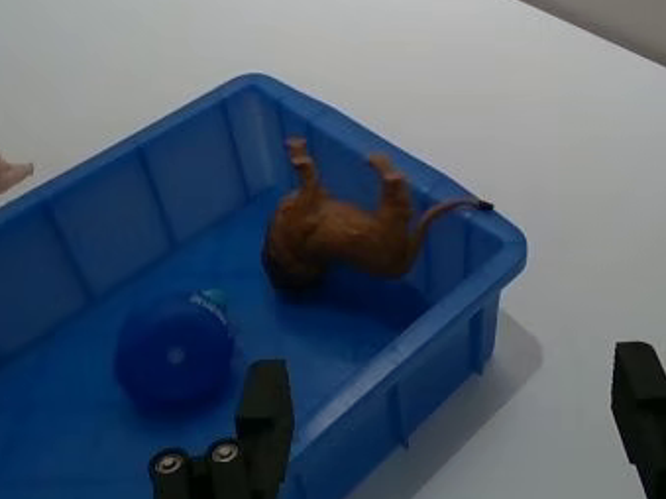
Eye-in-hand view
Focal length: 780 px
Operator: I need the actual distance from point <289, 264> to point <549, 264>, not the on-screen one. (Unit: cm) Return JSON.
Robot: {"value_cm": 12.7}
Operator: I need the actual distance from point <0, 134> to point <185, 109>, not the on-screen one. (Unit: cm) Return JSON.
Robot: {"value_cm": 17.1}
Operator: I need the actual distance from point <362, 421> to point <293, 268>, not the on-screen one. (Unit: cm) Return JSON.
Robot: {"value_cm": 9.9}
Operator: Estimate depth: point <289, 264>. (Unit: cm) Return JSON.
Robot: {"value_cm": 35.8}
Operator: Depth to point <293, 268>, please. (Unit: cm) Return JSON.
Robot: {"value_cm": 36.0}
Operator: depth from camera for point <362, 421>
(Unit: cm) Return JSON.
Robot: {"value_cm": 28.1}
